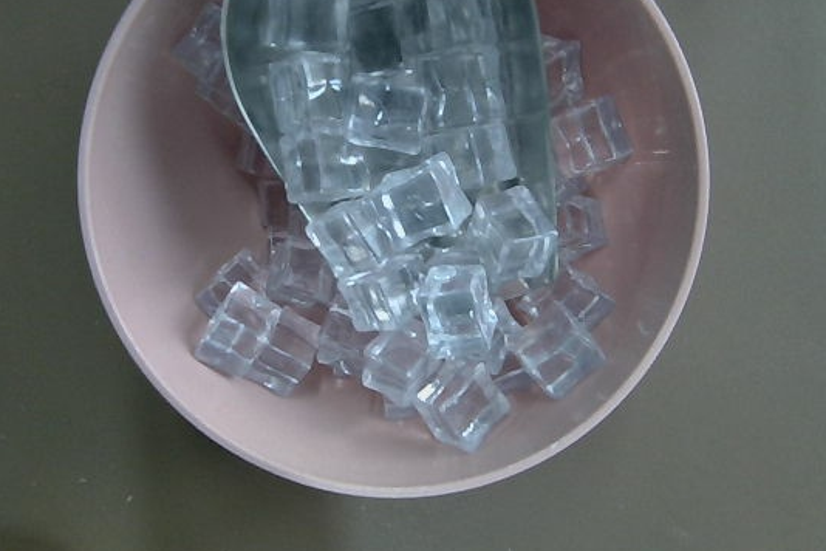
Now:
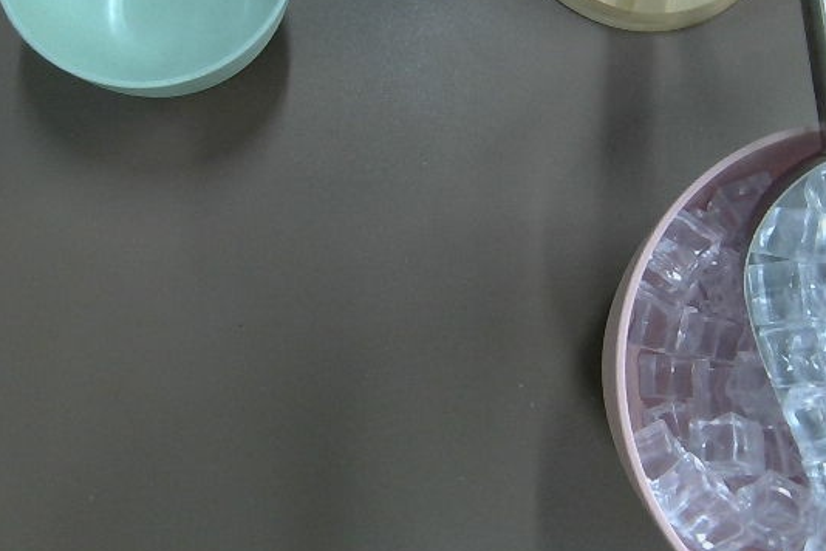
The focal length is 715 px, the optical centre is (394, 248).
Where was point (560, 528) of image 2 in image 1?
hidden
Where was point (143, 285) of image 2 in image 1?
out of view
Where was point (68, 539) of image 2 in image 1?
out of view
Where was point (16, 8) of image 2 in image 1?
out of view
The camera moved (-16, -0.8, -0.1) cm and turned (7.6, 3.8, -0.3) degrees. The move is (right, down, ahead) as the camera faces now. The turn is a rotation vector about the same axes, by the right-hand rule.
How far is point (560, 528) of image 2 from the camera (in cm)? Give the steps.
Same point in image 1: hidden, so can't triangulate
Depth by eye ~ 34.4 cm
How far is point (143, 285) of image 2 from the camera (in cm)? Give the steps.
Same point in image 1: out of view, so can't triangulate
Depth by eye ~ 35.2 cm
